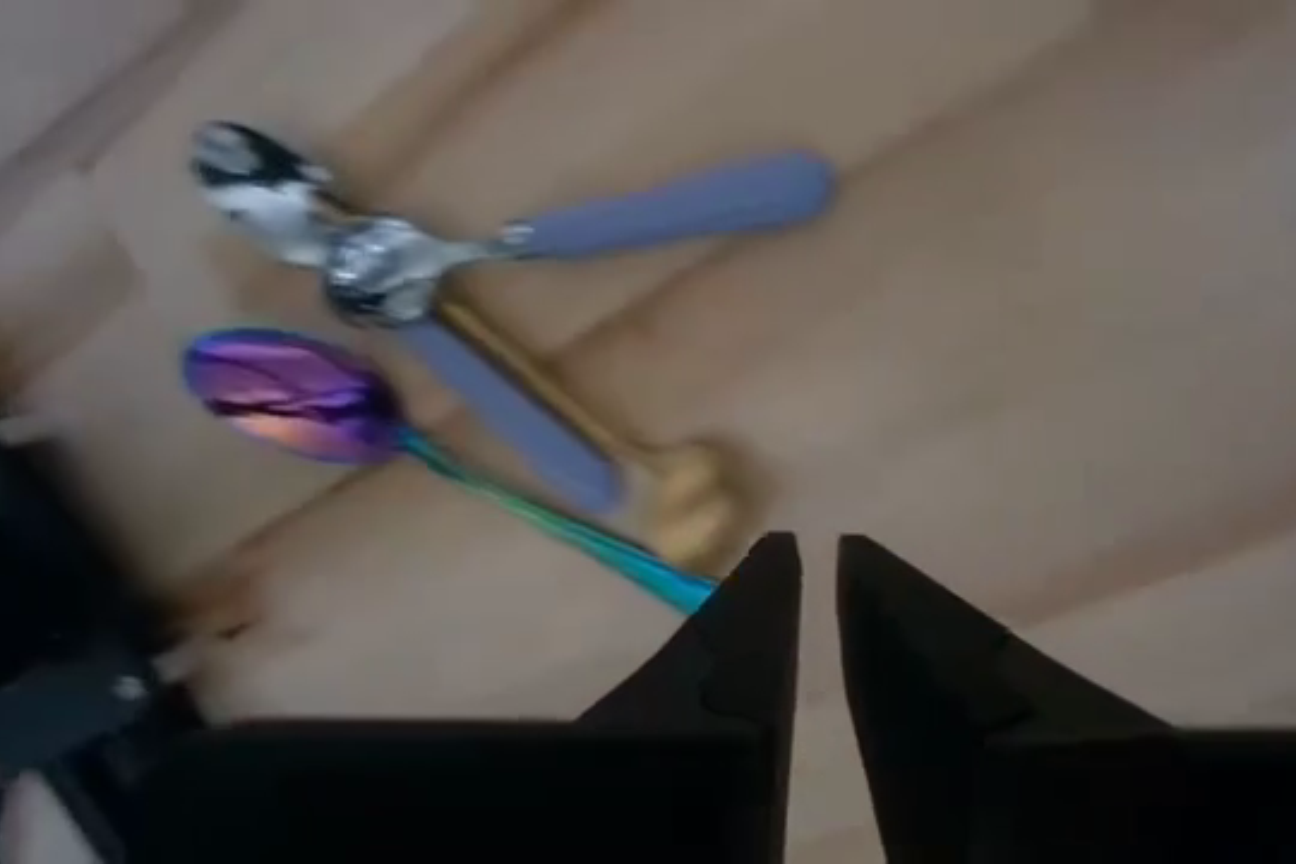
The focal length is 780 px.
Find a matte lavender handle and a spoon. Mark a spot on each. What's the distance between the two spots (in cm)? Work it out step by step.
Matte lavender handle: pixel (762, 193), depth ≈ 20.8 cm
Spoon: pixel (277, 382), depth ≈ 23.9 cm
Difference across the image ≈ 15.8 cm
Depth difference = 23.9 - 20.8 = 3.1 cm
Straight-line distance = sqrt(difference across the image^2 + depth difference^2) = sqrt(15.8^2 + 3.1^2) = 16.1 cm
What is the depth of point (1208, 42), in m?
0.182
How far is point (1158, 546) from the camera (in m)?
0.216
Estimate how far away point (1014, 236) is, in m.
0.203
